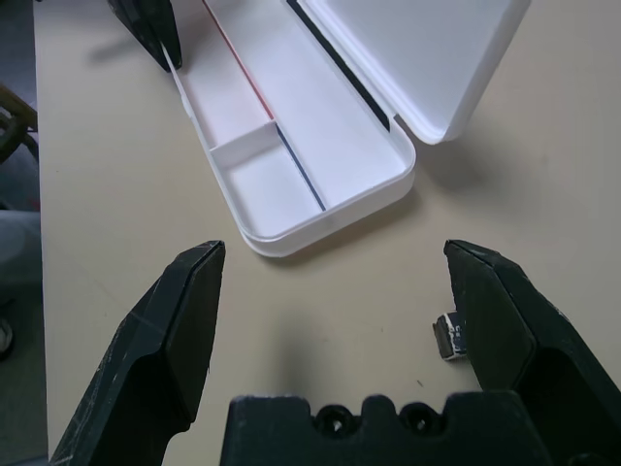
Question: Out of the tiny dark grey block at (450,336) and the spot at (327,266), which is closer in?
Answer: The tiny dark grey block at (450,336).

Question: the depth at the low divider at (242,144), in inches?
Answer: 8.1 inches.

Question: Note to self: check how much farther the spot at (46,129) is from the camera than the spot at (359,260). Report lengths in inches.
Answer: 2.7 inches.

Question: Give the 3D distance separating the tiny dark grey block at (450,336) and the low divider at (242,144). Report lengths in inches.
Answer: 5.5 inches.

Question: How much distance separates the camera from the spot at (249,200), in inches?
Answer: 7.7 inches.

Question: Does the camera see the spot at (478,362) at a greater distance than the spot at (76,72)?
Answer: Nope.

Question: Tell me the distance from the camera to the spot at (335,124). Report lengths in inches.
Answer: 8.4 inches.

